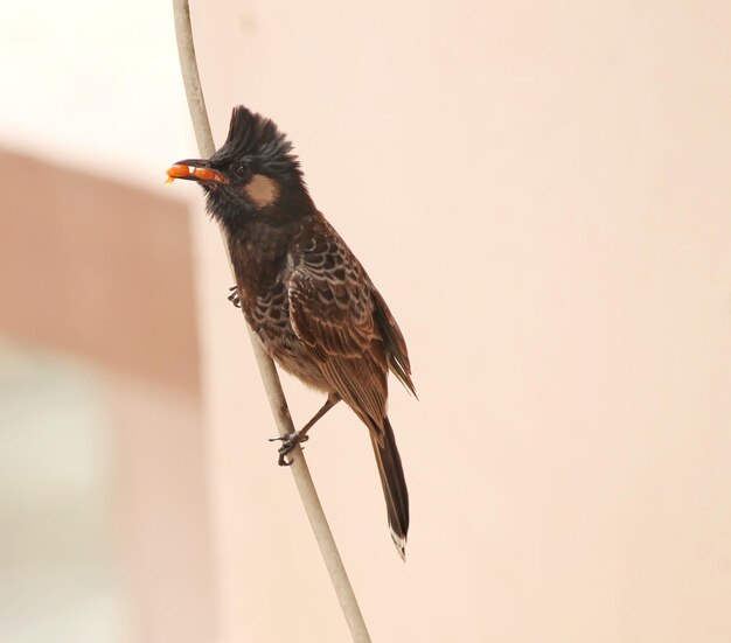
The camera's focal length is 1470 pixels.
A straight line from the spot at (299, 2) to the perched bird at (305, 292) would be 23.4 cm long.
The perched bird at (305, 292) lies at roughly 62.2 cm from the camera.
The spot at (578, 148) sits 80.1 cm from the camera.
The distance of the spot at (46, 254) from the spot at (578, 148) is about 30.2 cm.
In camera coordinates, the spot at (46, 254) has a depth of 82.9 cm.
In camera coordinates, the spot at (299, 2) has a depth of 79.3 cm.
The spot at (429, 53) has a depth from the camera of 80.5 cm.
